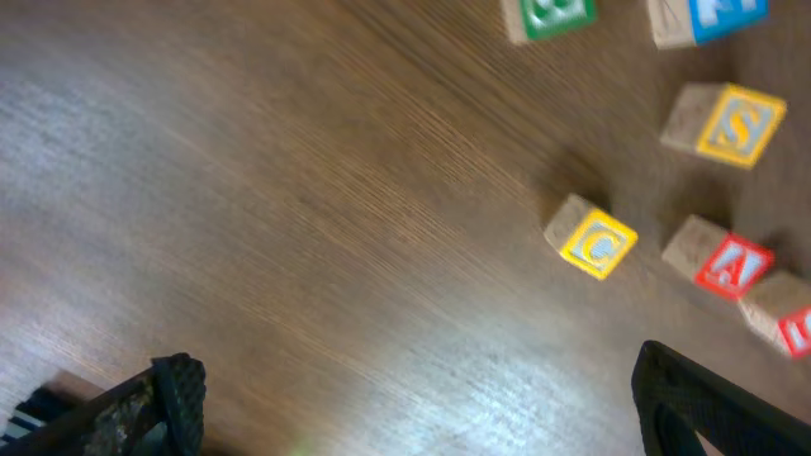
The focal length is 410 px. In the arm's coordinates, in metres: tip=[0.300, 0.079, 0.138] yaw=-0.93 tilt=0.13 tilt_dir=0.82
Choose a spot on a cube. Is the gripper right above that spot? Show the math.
Cube: at (539, 19)
Where the gripper would land: (411, 203)
Gap right in the picture ~ 0.054 m
Gap up in the picture ~ 0.091 m
Picture right, in the arm's axes = (cos(yaw), sin(yaw)) = (cos(-0.93), sin(-0.93)) = (0.598, -0.802)
Picture up, in the arm's axes = (-sin(yaw), cos(yaw)) = (0.802, 0.598)
Move = gap right * picture right + gap up * picture up = 0.054 * (0.598, -0.802) + 0.091 * (0.802, 0.598) = (0.105, 0.011) m
New position = tip + move = (0.300, 0.079) + (0.105, 0.011) = (0.405, 0.090) m
Distance to move = sqrt(0.105**2 + 0.011**2) = 0.106 m
Lined up (within 0.02 m)? 0.106 >= 0.02, so no
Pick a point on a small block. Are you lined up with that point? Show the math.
Small block: at (776, 305)
Where the gripper would land: (411, 203)
Gap right in the picture ~ 0.208 m
Gap up in the picture ~ -0.053 m
Picture right, in the arm's axes = (cos(yaw), sin(yaw)) = (cos(-0.93), sin(-0.93)) = (0.598, -0.802)
Picture up, in the arm's axes = (-sin(yaw), cos(yaw)) = (0.802, 0.598)
Move = gap right * picture right + gap up * picture up = 0.208 * (0.598, -0.802) + (-0.053) * (0.802, 0.598) = (0.082, -0.199) m
New position = tip + move = (0.300, 0.079) + (0.082, -0.199) = (0.382, -0.120) m
Distance to move = sqrt(0.082**2 + (-0.199)**2) = 0.215 m
Lined up (within 0.02 m)? 0.215 >= 0.02, so no
